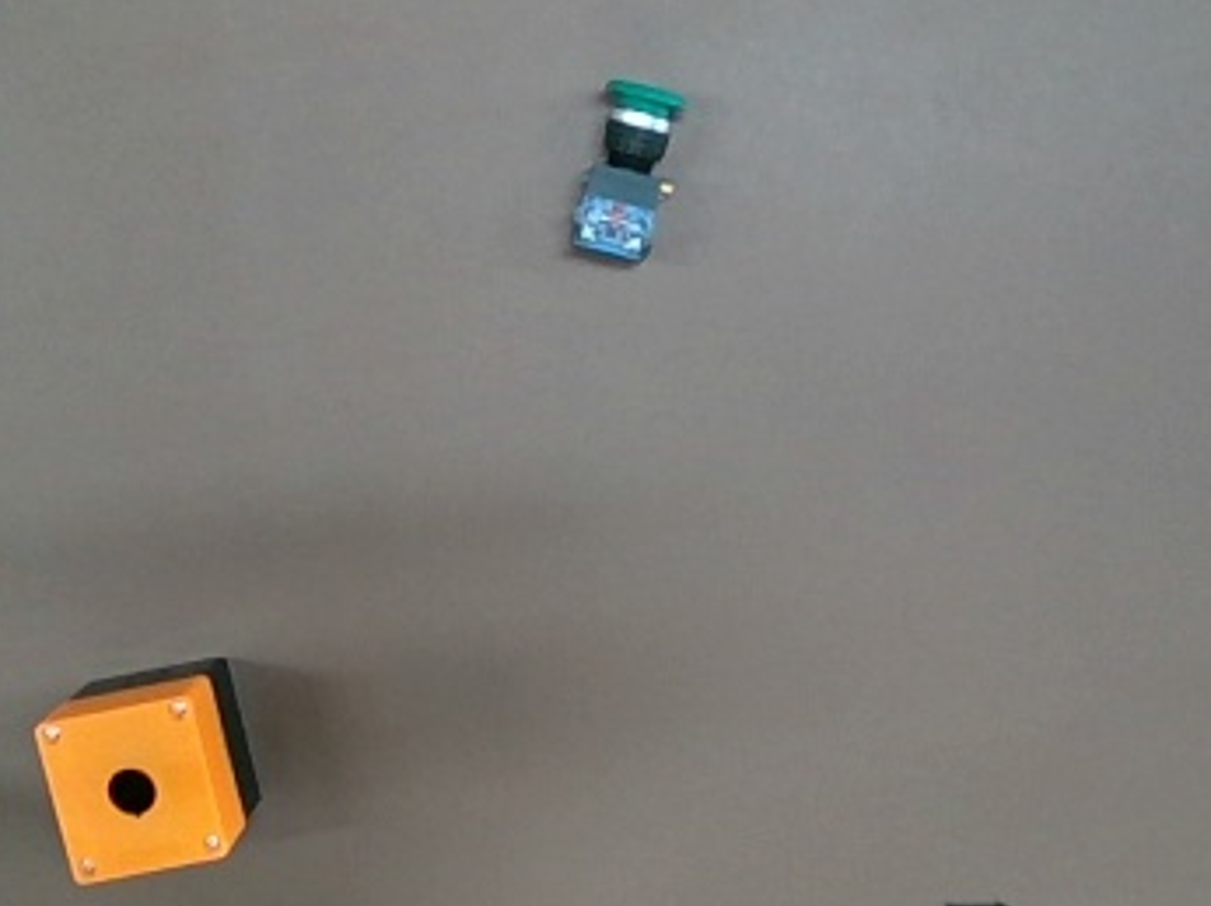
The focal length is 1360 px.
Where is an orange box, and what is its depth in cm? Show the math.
Location: (148, 757)
Edge pixels: (51, 794), (249, 750)
Apparent span = √((249 - 51)² + (794 - 750)²) = 203 px
Physical span ≈ 8.9 cm
Distance from the camera = focal length × physical span / apparent span = 1360 × 8.9 / 203 = 59.6 cm
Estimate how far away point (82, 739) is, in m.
0.60
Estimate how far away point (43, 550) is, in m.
0.66
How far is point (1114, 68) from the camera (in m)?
0.64
